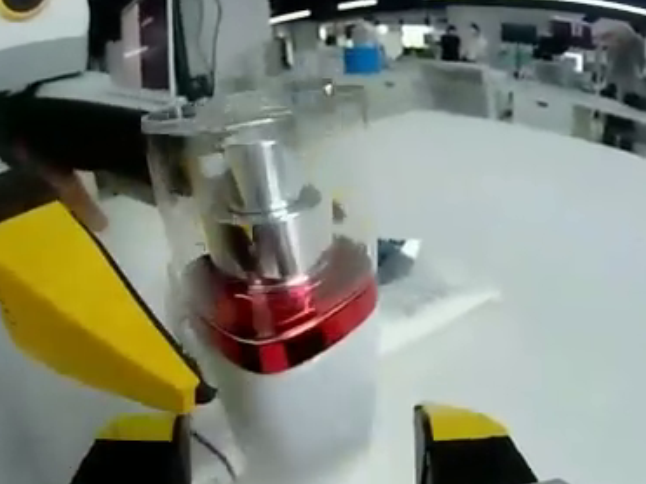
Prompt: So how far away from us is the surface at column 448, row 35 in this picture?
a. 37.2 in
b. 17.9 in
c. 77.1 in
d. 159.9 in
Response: d.

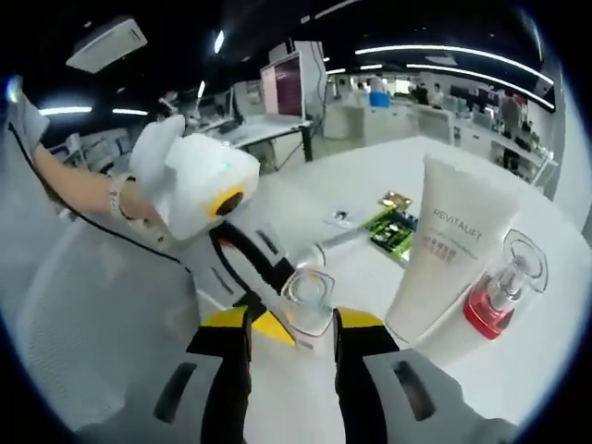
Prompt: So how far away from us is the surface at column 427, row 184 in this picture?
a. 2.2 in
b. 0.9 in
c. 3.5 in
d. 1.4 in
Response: c.

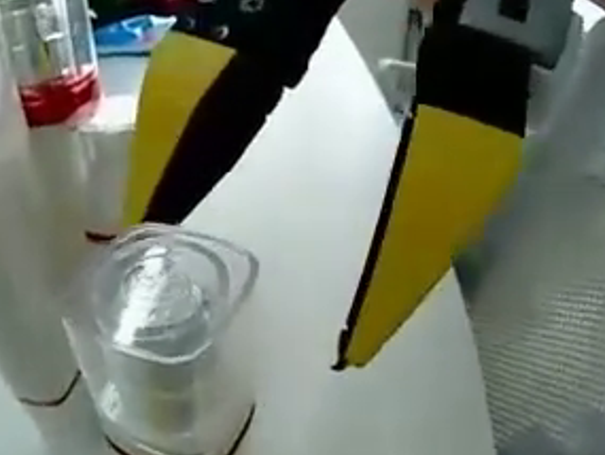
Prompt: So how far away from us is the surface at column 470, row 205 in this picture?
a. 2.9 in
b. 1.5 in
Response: a.

